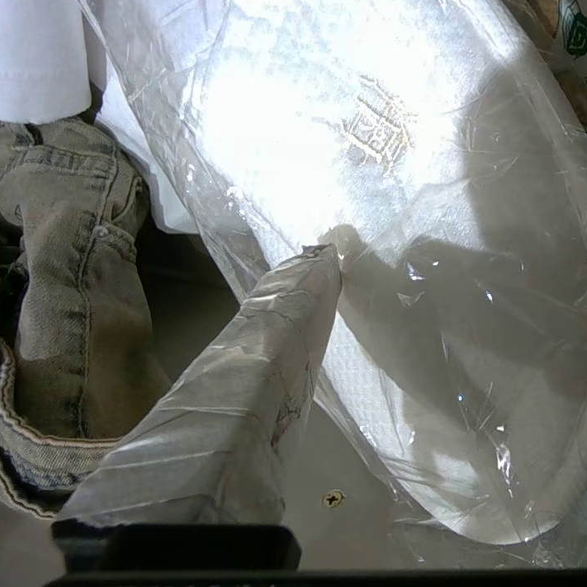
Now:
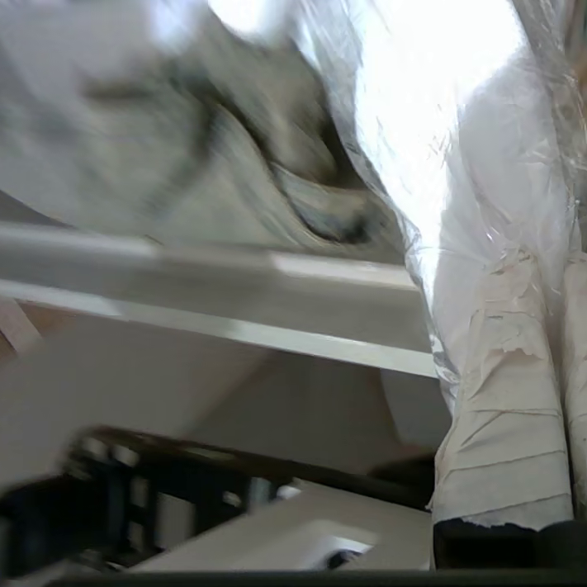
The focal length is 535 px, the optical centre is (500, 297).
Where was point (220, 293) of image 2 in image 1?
out of view
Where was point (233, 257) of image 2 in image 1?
out of view
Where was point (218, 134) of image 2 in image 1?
out of view
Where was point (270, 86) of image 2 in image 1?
[25, 205]
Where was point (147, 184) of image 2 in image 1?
out of view
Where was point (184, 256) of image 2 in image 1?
out of view
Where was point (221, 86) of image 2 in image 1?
out of view
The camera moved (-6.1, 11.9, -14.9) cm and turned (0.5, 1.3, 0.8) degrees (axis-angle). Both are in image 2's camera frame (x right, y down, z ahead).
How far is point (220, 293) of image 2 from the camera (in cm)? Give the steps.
Match in image 1: out of view, so can't triangulate
Depth by eye ≈ 37.3 cm
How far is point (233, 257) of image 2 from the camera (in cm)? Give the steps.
Match in image 1: out of view, so can't triangulate
Depth by eye ≈ 39.1 cm
